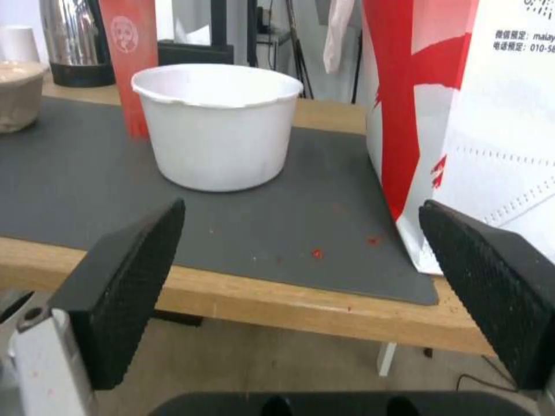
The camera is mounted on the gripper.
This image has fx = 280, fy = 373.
### Depth comparison between the takeout bag seen at (462, 115) and the large white bowl seen at (217, 123): which is farther?
Depth comparison of the takeout bag seen at (462, 115) and the large white bowl seen at (217, 123): the farther is the large white bowl.

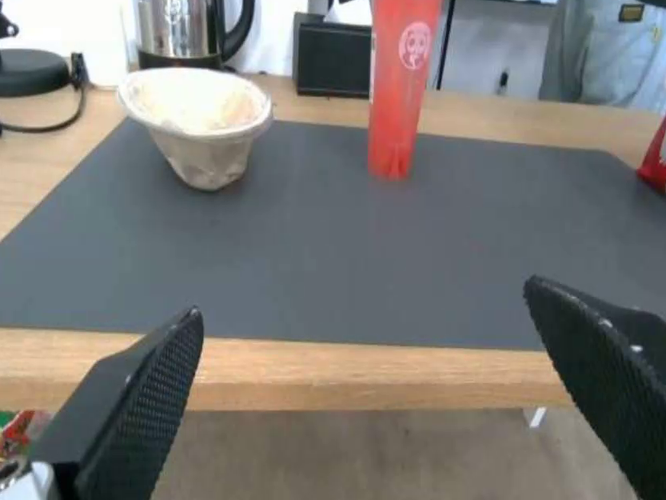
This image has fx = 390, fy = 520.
### Depth comparison between point (522, 144) and point (376, 481): which is farther?
Depth comparison of point (522, 144) and point (376, 481): the farther is point (376, 481).

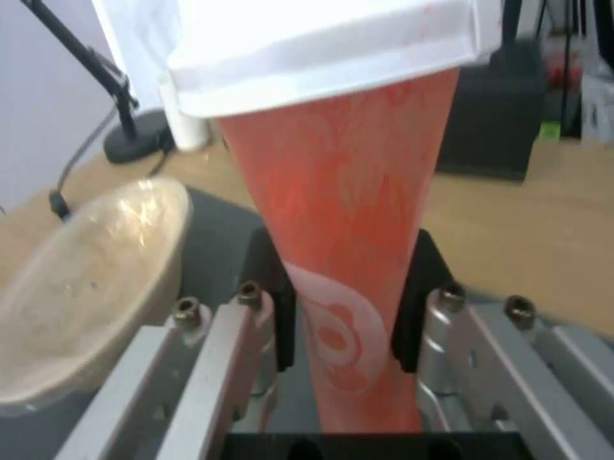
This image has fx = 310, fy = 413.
### Depth comparison between point (190, 131) and point (216, 260): which is farther?
Depth comparison of point (190, 131) and point (216, 260): the farther is point (190, 131).

